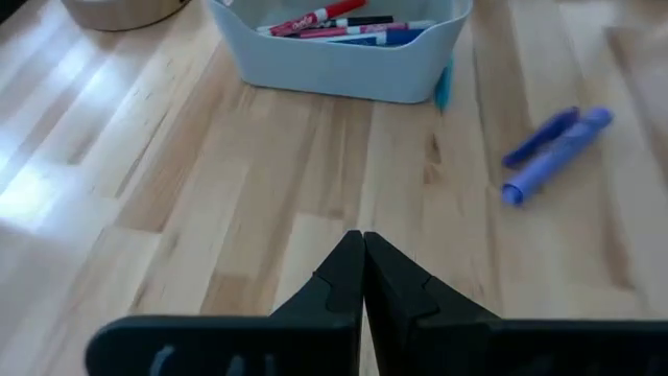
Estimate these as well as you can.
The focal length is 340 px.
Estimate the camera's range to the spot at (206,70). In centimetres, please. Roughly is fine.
32 centimetres
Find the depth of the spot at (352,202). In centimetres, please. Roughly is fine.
25 centimetres
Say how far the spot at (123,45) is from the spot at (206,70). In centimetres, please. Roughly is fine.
10 centimetres
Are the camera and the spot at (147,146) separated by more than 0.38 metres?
nope
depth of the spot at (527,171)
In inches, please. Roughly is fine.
9 inches
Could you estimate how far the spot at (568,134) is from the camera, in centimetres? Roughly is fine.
26 centimetres
